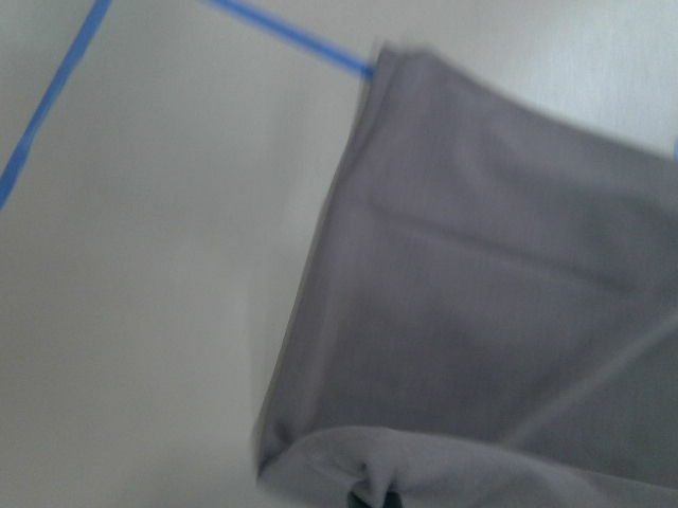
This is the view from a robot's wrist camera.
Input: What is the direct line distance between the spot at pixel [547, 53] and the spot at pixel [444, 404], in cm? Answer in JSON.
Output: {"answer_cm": 25.2}
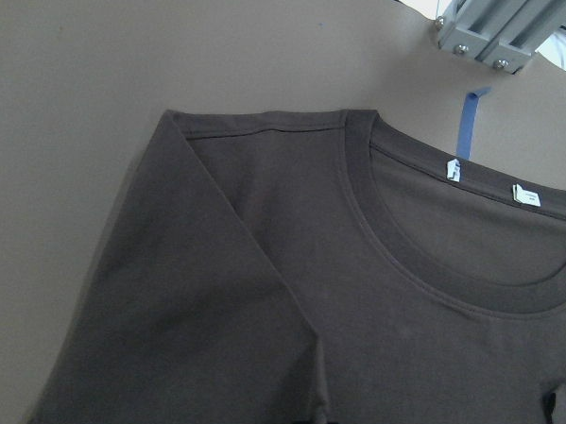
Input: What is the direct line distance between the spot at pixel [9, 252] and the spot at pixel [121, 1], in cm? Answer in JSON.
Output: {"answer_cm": 18.0}
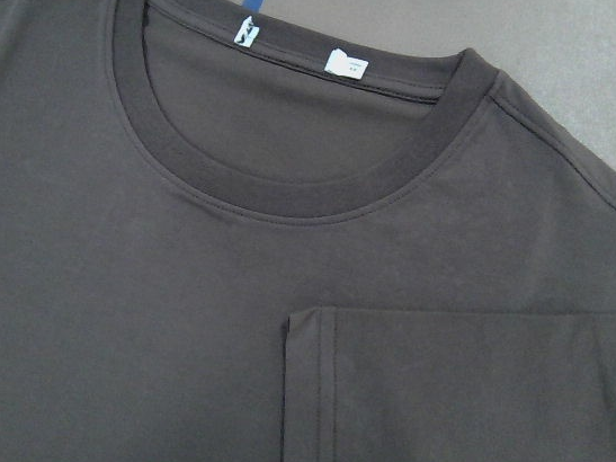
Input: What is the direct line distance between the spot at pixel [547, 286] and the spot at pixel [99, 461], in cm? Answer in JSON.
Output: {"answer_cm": 21.4}
